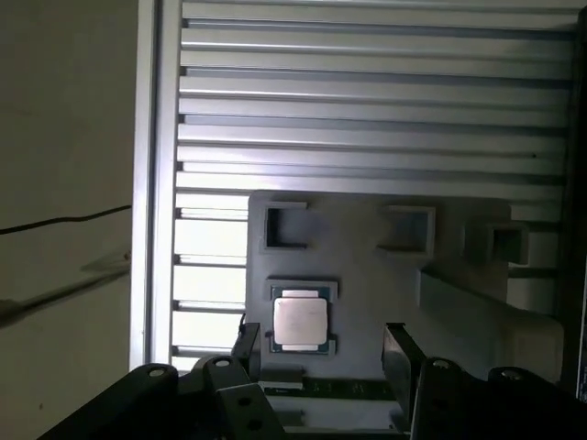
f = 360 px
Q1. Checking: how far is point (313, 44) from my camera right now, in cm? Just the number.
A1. 30.1

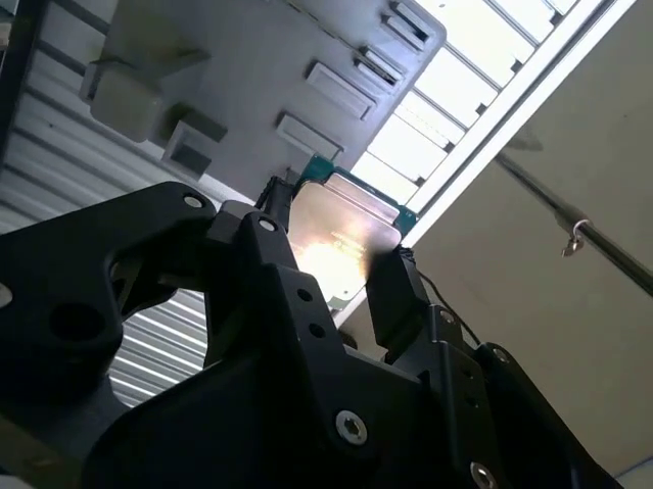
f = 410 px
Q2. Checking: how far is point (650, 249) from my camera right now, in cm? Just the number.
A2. 138.6

